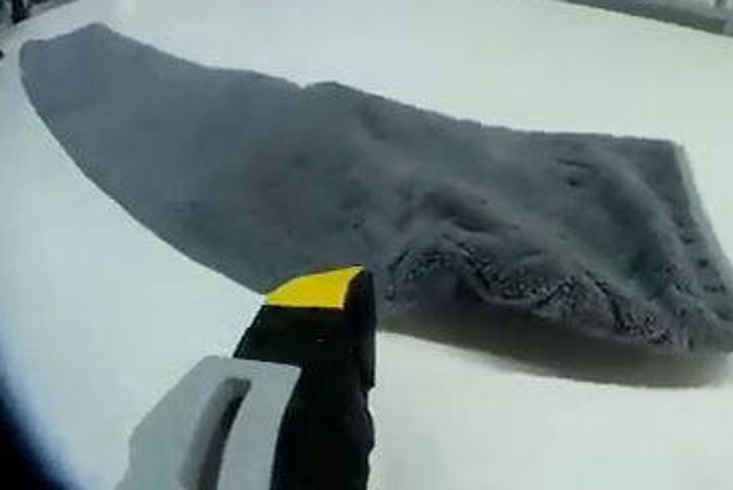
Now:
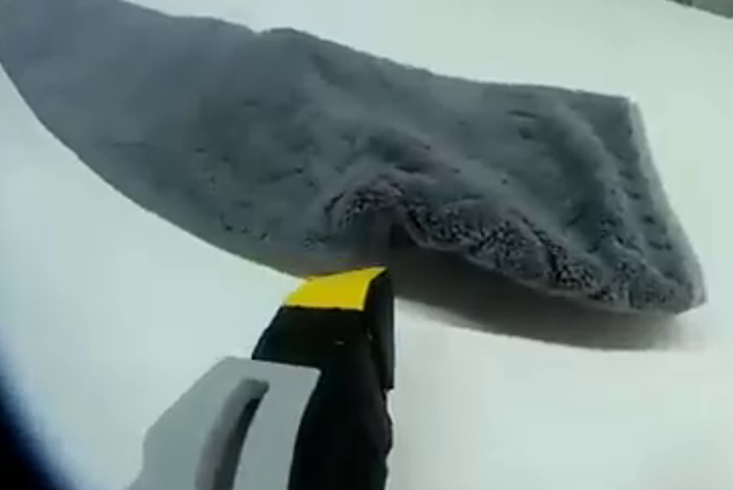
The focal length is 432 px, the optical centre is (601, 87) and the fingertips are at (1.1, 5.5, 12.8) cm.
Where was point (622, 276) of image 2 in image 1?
[681, 320]
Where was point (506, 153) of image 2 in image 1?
[558, 204]
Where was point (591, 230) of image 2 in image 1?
[650, 279]
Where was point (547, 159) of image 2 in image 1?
[593, 206]
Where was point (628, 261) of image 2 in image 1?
[686, 306]
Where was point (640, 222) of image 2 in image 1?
[694, 267]
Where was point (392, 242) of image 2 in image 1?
[458, 298]
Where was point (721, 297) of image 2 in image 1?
out of view
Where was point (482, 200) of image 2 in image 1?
[545, 256]
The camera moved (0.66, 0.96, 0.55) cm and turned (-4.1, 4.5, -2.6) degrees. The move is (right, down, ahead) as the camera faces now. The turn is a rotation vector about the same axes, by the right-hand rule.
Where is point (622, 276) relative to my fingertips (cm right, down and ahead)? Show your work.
Same point in image 1: (681, 320)
Lens distortion: too large to triangulate
Depth ≈ 13.8 cm
Right of the camera ≈ 0.7 cm
Down from the camera ≈ 6.5 cm
Offset = (right, down, depth) − fingertips = (0.7, 6.5, 13.8) − (1.1, 5.5, 12.8) = (-0.4, 1.0, 1.0) cm
Between the fingers? maybe
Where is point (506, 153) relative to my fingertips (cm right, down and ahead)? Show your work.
Same point in image 1: (558, 204)
Lens distortion: too large to triangulate
Depth ≈ 19.6 cm
Right of the camera = (x − centre x) × depth ÷ focal length = (506 − 601) × 19.6 ÷ 432 = -4.3 cm
Down from the camera = (y − centre y) × depth ÷ focal length = (153 − 87) × 19.6 ÷ 432 = 3.0 cm
Offset = (right, down, depth) − fingertips = (-4.3, 3.0, 19.6) − (1.1, 5.5, 12.8) = (-5.4, -2.5, 6.8) cm
Between the fingers? no
